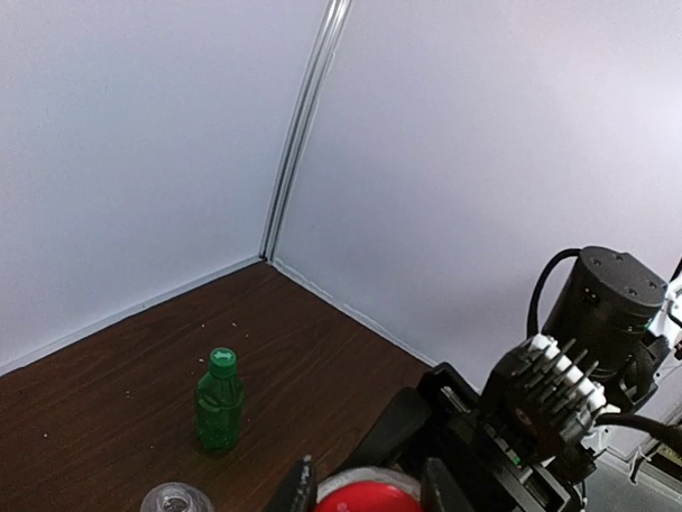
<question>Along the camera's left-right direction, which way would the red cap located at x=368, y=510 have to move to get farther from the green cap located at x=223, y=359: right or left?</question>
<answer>Right.</answer>
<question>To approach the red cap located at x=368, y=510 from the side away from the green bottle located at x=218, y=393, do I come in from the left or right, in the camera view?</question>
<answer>Right.</answer>
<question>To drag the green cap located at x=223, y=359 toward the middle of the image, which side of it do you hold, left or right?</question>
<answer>Right.</answer>
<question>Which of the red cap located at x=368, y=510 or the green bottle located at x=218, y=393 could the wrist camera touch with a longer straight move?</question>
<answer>The green bottle.</answer>
